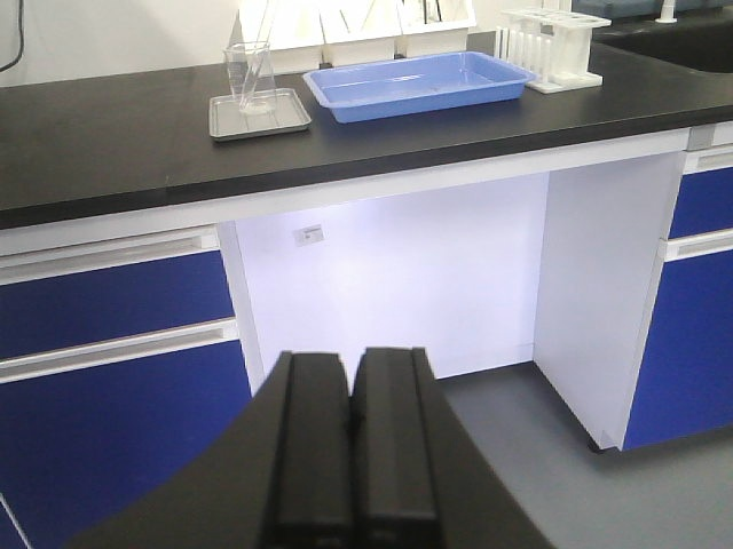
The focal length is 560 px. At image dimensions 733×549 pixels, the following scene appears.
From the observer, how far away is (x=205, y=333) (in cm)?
76.2

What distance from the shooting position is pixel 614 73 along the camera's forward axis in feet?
3.084

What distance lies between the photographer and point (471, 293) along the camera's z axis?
1.263m

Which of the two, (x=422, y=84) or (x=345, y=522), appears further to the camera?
(x=422, y=84)

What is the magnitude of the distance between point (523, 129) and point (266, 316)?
0.668 metres

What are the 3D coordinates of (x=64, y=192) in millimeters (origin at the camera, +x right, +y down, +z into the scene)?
(-335, -68, 661)

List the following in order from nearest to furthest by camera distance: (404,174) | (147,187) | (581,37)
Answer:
(147,187)
(404,174)
(581,37)

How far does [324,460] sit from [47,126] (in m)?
0.985

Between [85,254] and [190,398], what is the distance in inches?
9.88

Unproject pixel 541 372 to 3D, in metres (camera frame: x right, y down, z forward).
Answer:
(0.444, 0.290, 1.359)

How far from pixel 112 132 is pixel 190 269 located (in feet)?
0.954

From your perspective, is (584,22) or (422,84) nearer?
(584,22)

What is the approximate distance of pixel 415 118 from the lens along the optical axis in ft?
2.669

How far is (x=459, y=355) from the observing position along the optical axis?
4.389ft

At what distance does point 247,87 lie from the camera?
866 mm

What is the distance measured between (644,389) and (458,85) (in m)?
0.630

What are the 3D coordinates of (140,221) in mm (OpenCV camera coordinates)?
(-252, -35, 671)

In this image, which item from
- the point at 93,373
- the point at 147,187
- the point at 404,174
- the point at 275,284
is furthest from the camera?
the point at 275,284

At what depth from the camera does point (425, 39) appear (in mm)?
1148

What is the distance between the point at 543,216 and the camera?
1209mm

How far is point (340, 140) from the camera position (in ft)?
2.502

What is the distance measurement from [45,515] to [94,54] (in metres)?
0.928

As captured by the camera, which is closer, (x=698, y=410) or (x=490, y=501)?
(x=490, y=501)
